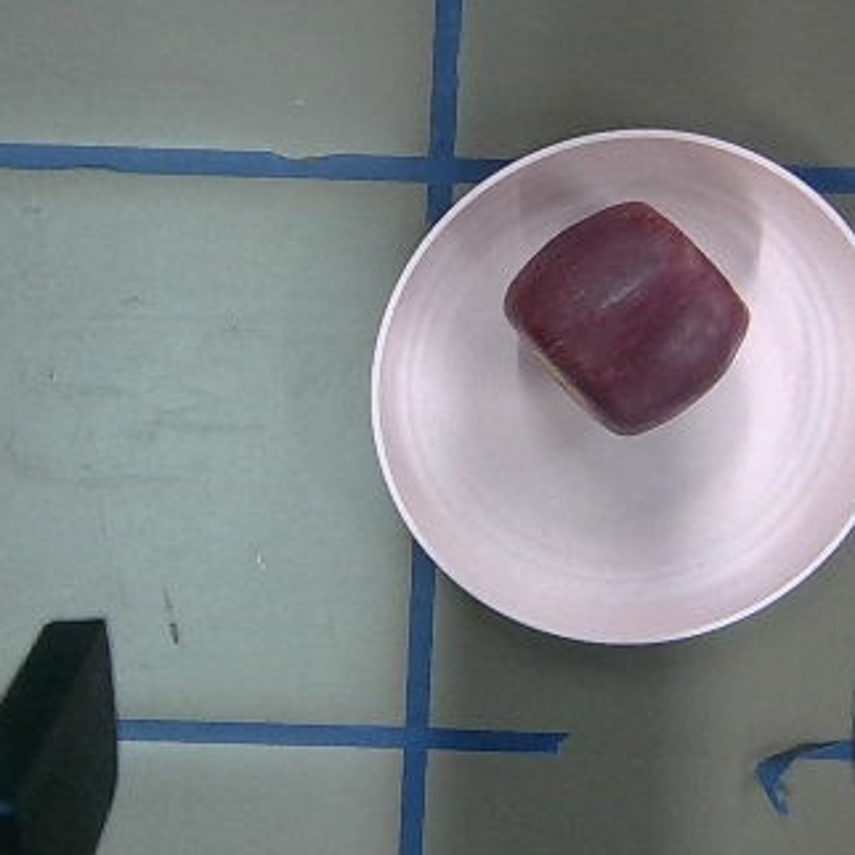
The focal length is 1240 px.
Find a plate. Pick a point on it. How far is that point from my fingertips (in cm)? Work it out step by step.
Where the fingertips would meet: at (482, 647), depth ≈ 15.9 cm
Plate: at (593, 535), depth ≈ 49.8 cm
Ahead = object depth - fingertip depth = 49.8 - 15.9 = 33.9 cm
Right of the fingertips ≈ 6.9 cm
Down from the fingertips ≈ 3.7 cm
Total distance = √(ahead² + right² + down²) = √(33.9² + 6.9² + 3.7²) = 34.8 cm
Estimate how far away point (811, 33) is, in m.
0.46
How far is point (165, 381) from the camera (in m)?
0.49
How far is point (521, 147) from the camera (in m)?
0.47
